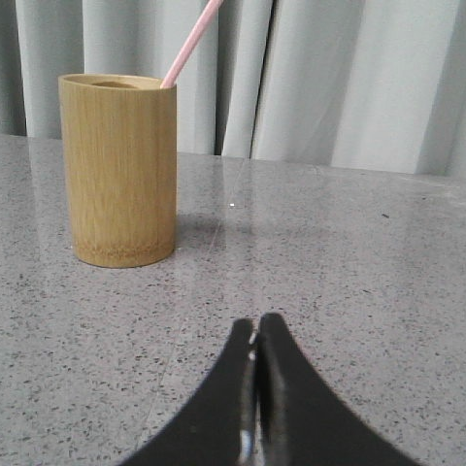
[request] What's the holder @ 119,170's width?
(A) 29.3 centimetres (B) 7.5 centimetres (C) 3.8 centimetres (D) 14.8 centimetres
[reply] (B)
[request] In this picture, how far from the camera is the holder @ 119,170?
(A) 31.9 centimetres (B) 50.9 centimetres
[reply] (A)
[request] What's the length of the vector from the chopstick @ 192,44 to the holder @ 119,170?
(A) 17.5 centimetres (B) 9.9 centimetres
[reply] (B)
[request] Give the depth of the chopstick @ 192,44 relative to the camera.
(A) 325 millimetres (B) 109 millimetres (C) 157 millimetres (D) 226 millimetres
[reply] (A)
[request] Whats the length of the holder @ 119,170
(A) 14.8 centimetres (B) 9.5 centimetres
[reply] (A)
